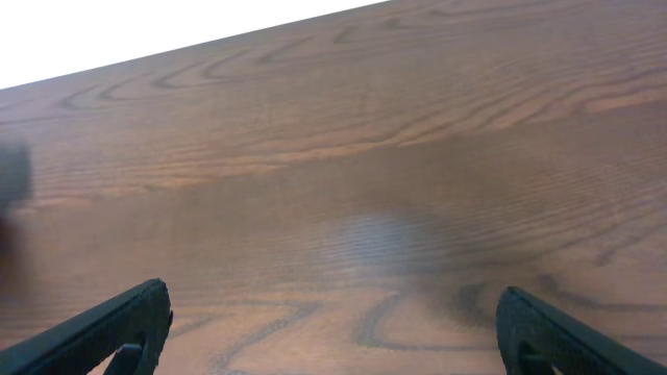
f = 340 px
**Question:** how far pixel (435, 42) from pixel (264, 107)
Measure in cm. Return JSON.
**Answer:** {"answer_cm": 28}

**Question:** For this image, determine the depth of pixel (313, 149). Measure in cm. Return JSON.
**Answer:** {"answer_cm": 45}

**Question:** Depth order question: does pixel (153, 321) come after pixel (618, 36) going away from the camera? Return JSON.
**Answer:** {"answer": false}

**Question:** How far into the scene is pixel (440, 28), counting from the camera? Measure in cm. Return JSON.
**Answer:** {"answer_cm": 54}

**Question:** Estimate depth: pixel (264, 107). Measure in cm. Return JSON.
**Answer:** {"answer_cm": 51}

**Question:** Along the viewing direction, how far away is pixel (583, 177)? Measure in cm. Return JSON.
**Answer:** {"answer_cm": 35}

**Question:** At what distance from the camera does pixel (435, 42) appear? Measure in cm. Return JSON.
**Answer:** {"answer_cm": 52}

